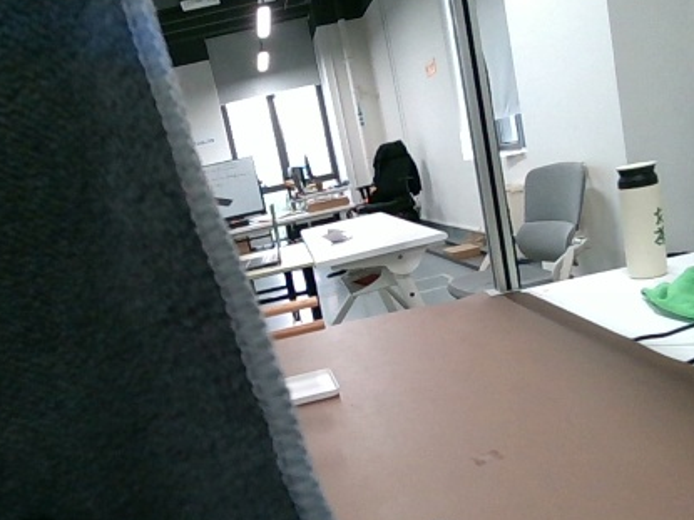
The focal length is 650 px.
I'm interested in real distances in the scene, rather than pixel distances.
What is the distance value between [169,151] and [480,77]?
45.99 inches

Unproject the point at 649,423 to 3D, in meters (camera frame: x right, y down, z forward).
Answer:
(0.301, 0.164, 0.661)

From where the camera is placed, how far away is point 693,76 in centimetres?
250.2

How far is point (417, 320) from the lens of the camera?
122.2cm

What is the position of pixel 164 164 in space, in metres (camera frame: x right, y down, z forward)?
(-0.038, -0.020, 0.132)

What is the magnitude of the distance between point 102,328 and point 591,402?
70.0 cm

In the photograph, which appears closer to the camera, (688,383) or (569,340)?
(688,383)

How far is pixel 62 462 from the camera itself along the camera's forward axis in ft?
0.45

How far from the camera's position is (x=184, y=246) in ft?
0.43

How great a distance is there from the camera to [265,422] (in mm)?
129

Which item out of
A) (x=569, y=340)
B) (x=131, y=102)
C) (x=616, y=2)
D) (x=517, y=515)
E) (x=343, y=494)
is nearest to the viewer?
(x=131, y=102)

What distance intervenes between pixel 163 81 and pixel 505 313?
3.555 ft

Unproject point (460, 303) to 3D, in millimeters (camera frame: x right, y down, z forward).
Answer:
(220, 87, 1291)

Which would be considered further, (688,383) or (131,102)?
(688,383)

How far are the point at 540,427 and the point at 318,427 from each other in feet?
0.87

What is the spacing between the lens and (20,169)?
0.13m

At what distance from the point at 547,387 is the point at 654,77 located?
81.77 inches

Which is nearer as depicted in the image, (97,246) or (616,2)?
(97,246)

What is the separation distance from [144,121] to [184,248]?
0.03 metres

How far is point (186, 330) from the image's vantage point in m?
0.13

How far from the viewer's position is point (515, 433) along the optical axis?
69.0 cm

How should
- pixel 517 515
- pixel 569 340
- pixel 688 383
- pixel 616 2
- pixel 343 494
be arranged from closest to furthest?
pixel 517 515 < pixel 343 494 < pixel 688 383 < pixel 569 340 < pixel 616 2

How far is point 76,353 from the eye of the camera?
0.14 meters
